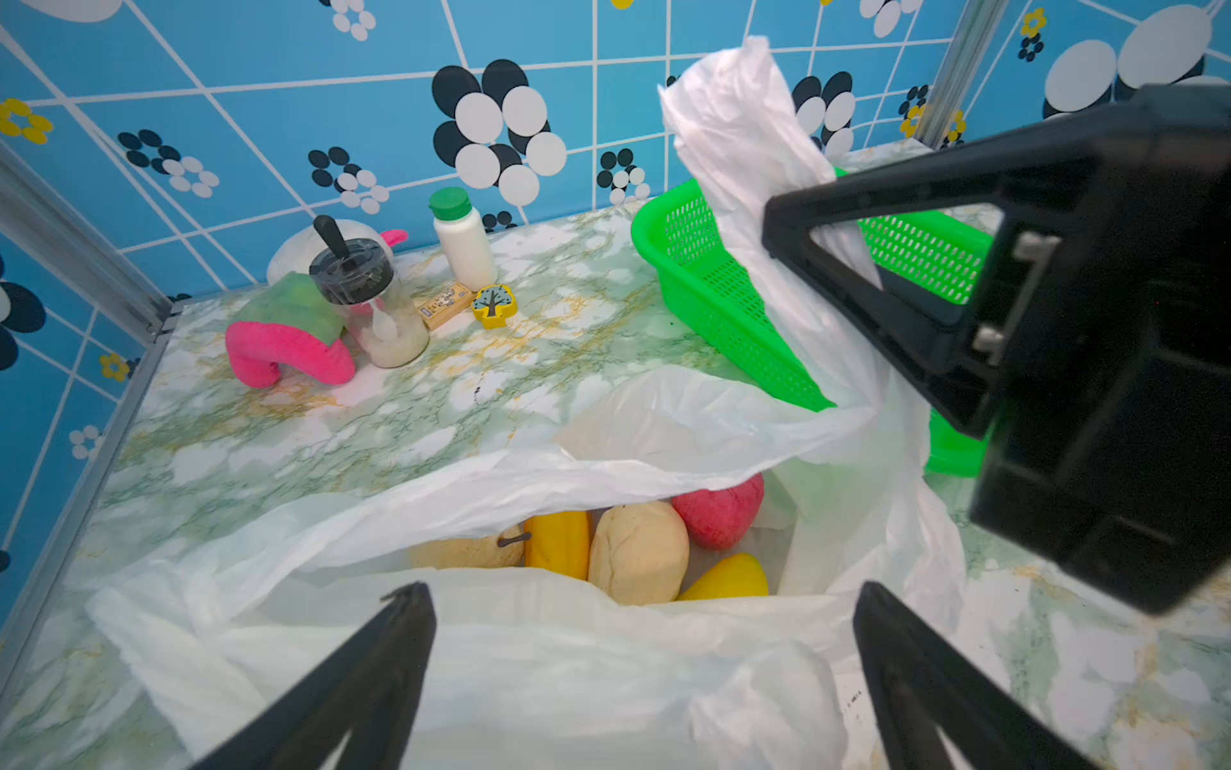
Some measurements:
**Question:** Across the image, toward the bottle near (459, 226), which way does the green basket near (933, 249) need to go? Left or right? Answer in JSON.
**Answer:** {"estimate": "left"}

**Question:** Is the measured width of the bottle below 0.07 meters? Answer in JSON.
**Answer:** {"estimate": true}

